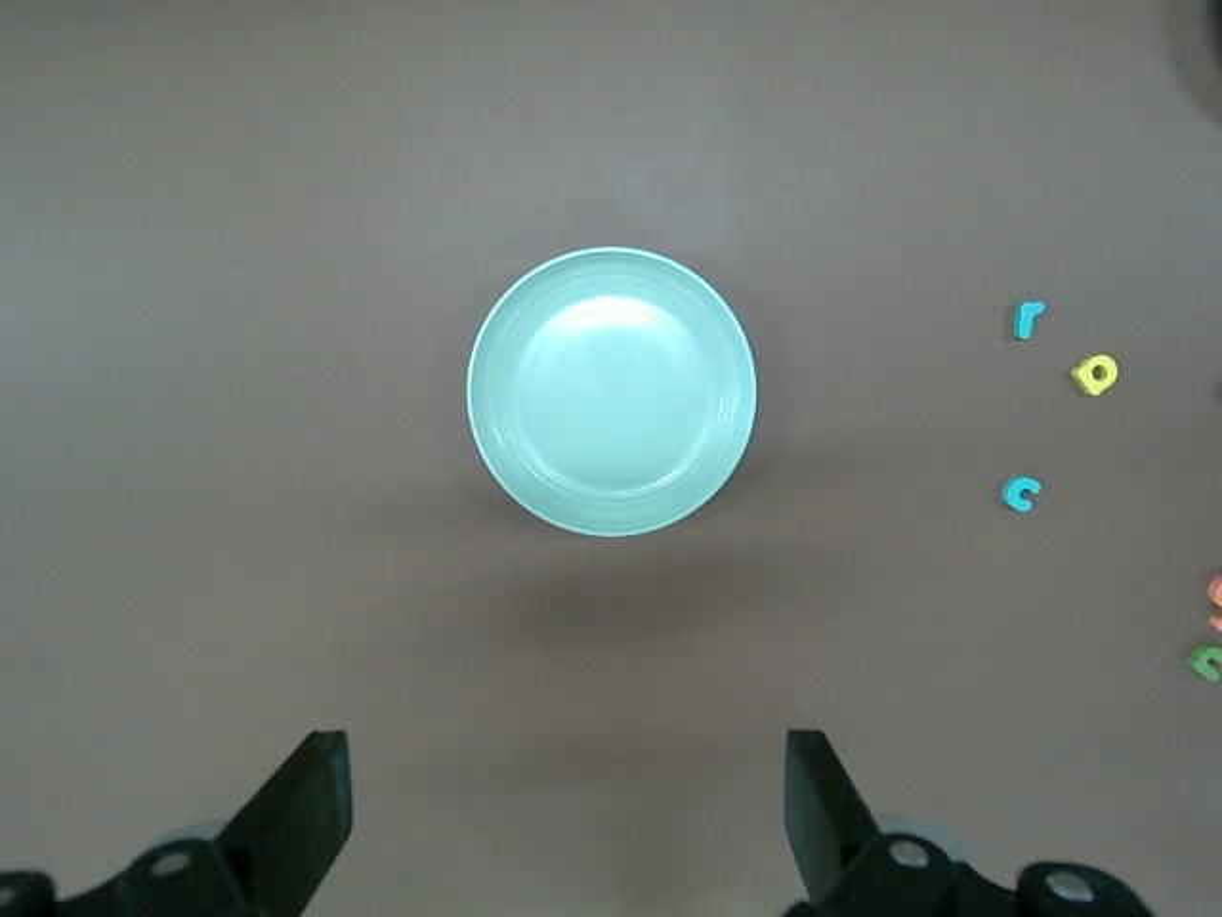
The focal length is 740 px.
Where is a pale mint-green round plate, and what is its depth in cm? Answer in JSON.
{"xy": [613, 371], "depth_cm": 51.9}
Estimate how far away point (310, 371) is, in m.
0.528
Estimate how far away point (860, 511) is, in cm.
54.2
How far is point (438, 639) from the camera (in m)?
0.564
